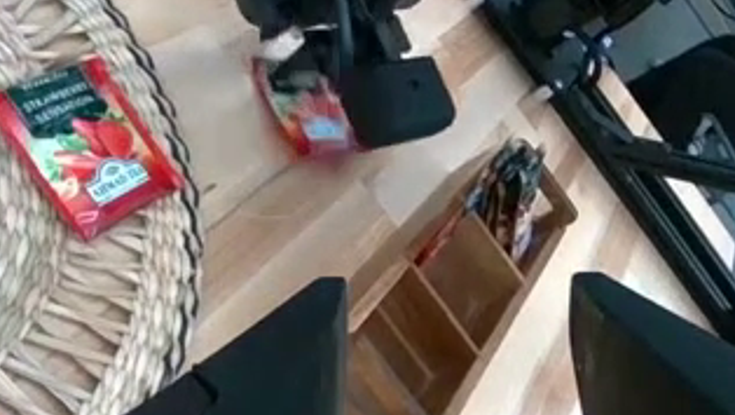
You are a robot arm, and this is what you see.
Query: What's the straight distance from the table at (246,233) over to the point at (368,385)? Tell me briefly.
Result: About 111 mm.
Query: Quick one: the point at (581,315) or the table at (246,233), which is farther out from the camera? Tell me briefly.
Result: The table at (246,233) is further away.
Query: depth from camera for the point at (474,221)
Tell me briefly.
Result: The depth is 466 mm.
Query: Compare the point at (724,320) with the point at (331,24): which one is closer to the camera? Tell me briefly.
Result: That would be the point at (331,24).
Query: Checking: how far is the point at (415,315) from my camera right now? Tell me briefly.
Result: It's about 424 mm away.
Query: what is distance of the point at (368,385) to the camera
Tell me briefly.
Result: Its depth is about 344 mm.
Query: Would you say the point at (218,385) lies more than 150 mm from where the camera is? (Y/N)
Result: N
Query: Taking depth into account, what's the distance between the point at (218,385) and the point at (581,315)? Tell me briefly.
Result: Somewhere around 50 mm.
